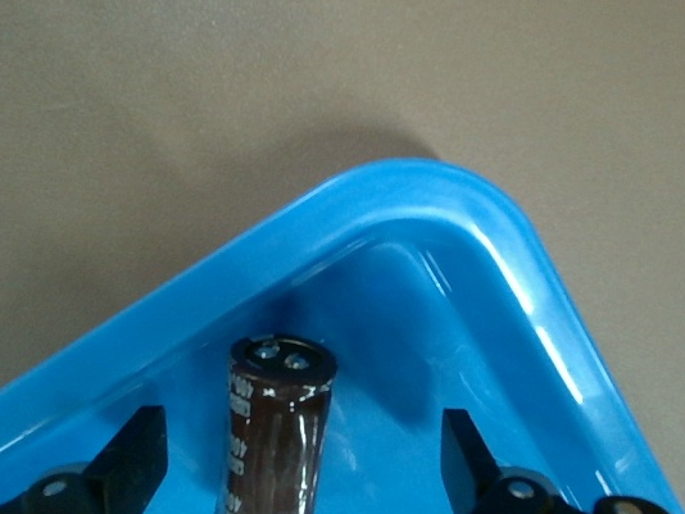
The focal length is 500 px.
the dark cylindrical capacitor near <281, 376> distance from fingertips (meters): 0.05
